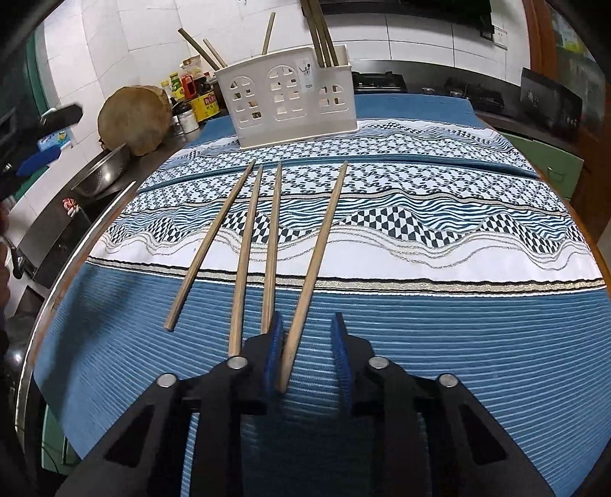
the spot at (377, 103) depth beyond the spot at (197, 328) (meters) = 0.246
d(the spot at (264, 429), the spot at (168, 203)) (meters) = 0.303
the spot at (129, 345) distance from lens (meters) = 0.147
